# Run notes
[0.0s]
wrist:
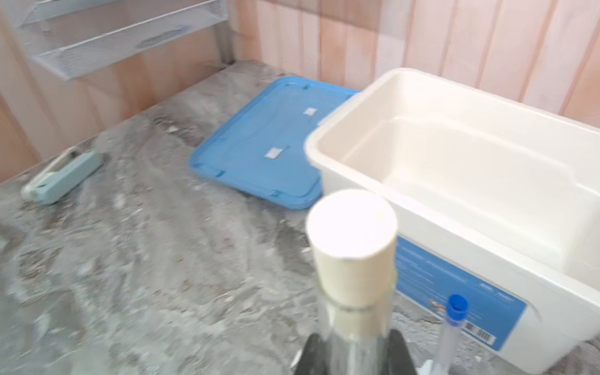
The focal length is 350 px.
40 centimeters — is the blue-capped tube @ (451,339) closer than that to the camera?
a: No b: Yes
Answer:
b: Yes
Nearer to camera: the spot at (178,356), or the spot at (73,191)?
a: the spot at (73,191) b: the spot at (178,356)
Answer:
b: the spot at (178,356)
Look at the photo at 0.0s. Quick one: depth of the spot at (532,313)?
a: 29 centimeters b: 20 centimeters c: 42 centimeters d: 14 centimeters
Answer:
a: 29 centimeters
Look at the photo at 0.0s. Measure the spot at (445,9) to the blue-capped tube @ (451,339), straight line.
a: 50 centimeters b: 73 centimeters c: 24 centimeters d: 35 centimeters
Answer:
a: 50 centimeters
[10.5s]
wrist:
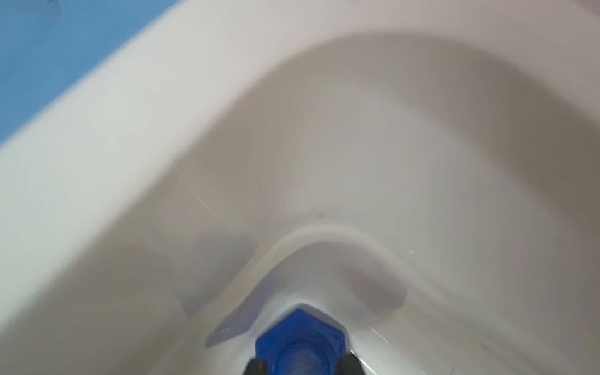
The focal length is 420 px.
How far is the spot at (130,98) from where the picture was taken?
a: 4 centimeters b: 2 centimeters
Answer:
a: 4 centimeters
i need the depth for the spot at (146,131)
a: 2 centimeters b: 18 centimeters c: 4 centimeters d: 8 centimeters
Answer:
c: 4 centimeters
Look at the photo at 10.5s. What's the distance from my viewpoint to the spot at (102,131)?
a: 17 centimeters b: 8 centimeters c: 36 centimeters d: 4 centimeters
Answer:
d: 4 centimeters
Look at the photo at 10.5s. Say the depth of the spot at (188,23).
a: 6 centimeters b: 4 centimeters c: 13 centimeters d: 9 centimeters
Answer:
b: 4 centimeters
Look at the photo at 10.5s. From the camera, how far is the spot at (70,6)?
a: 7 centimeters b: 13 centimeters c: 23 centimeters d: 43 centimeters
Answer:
c: 23 centimeters
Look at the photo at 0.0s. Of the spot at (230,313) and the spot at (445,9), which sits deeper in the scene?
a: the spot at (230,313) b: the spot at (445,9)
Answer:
b: the spot at (445,9)
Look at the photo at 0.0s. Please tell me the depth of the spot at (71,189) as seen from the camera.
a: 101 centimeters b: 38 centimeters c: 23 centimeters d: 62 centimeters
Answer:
d: 62 centimeters
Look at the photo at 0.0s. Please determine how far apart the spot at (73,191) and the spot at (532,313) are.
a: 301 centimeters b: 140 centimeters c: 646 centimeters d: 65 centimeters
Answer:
d: 65 centimeters
